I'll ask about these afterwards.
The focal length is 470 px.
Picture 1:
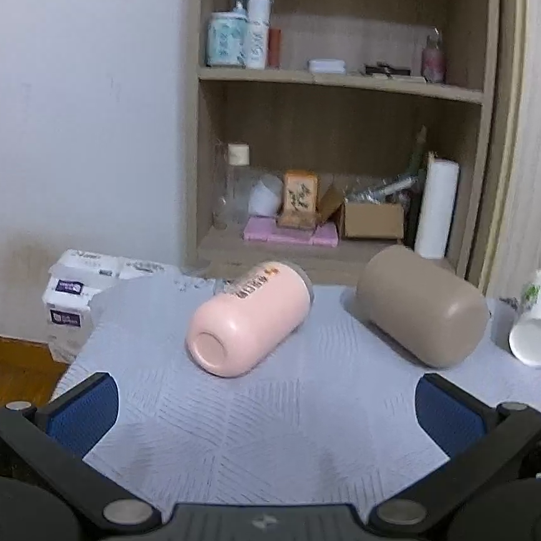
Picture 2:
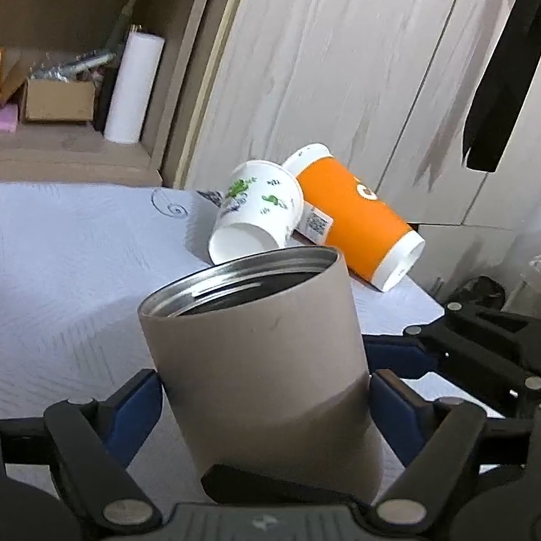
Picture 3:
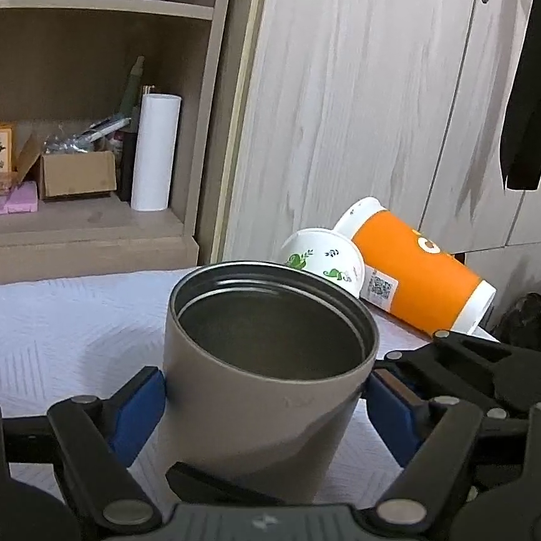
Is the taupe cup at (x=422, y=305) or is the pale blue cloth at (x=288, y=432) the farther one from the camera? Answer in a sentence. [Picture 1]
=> Looking at the taupe cup at (x=422, y=305) and the pale blue cloth at (x=288, y=432), the one further back is the taupe cup.
